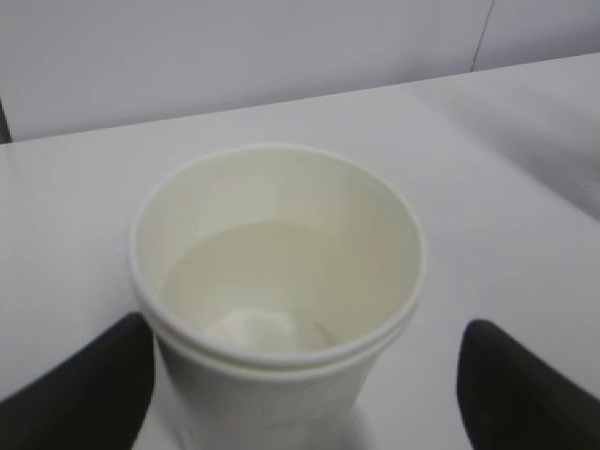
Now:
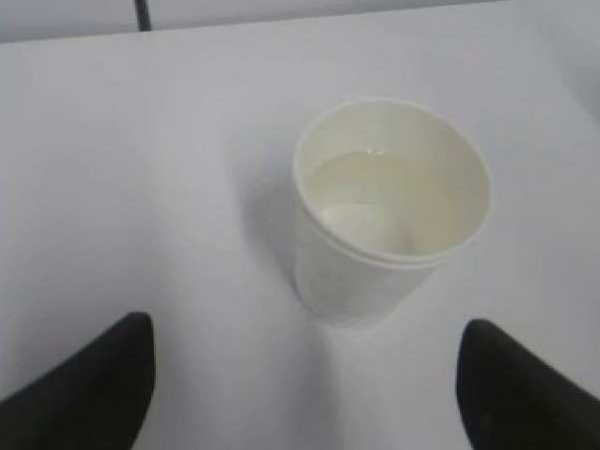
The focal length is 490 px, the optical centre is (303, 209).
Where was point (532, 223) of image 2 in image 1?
[485, 299]
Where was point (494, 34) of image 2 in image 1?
[389, 117]
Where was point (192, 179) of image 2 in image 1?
[38, 317]
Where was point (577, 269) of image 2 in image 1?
[554, 345]
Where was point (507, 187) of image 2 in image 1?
[445, 262]
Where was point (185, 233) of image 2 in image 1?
hidden
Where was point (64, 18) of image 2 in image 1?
out of view
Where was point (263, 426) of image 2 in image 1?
out of view
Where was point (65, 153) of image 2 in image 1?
out of view
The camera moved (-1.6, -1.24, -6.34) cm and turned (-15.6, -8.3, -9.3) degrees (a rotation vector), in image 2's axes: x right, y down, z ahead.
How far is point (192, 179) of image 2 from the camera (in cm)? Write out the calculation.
Same point in image 1: (38, 317)
Lens distortion: small
Without the rotation = (38, 317) rotated by (15.6, 8.3, 9.3) degrees = (124, 144)
Parallax in x = 124 − 192 = -68 px
Pixels from centre = 124 − 303 = -179 px
Depth = (focal length × move right − pixels from centre × move ahead) ÷ parallax = (490 × (-1.6) − (-179) × (-6.34)) ÷ (-68) = (-784 − 1134.86) ÷ (-68) = -1918.86 ÷ (-68) = 28.2 cm
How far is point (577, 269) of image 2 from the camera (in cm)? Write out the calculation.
Same point in image 1: (554, 345)
Lens distortion: small
Without the rotation = (554, 345) rotated by (15.6, 8.3, 9.3) degrees = (619, 260)
Parallax in x = 619 − 577 = 42 px
Pixels from centre = 619 − 303 = 316 px
Depth = (focal length × move right − pixels from centre × move ahead) ÷ parallax = (490 × (-1.6) − 316 × (-6.34)) ÷ 42 = (-784 − (-2003.44)) ÷ 42 = 1219.44 ÷ 42 = 29.0 cm
